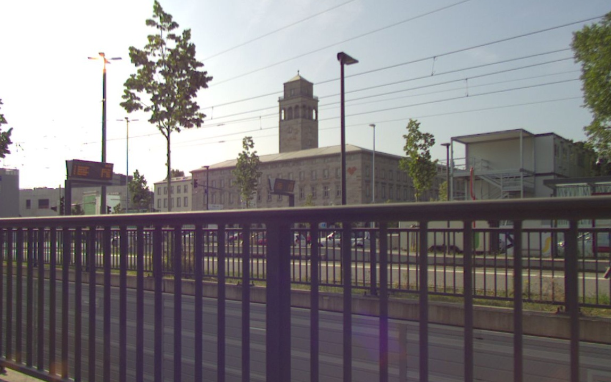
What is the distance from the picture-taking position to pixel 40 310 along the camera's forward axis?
41.6 ft

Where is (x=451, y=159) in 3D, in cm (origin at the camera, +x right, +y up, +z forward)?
(1068, 226, 4231)

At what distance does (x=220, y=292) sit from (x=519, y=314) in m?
4.88

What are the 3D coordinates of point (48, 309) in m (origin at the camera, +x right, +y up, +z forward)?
(-6.36, -2.86, 12.29)

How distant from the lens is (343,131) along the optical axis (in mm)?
11357

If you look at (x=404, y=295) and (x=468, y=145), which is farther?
(x=468, y=145)

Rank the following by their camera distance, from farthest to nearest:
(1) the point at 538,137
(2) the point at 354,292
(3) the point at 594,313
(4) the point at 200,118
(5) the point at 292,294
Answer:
(1) the point at 538,137 > (4) the point at 200,118 > (2) the point at 354,292 > (5) the point at 292,294 > (3) the point at 594,313

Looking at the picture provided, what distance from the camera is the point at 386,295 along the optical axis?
800 centimetres

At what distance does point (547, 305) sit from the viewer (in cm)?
825

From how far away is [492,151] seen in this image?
4373 centimetres

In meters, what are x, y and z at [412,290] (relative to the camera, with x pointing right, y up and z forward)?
(1.47, -1.37, 7.75)

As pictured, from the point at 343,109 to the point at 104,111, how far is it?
107 feet

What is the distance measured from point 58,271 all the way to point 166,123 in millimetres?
6054

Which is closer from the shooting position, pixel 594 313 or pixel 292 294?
pixel 594 313

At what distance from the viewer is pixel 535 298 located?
22.5 feet

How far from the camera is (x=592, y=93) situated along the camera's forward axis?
45278mm

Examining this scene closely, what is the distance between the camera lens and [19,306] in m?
13.2

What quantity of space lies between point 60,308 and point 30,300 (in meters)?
1.50

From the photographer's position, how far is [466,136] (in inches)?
1647

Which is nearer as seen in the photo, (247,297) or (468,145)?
(247,297)

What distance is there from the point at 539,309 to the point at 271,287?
4014 mm

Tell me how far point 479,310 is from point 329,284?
90.0 inches

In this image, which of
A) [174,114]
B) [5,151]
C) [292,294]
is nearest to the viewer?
[292,294]
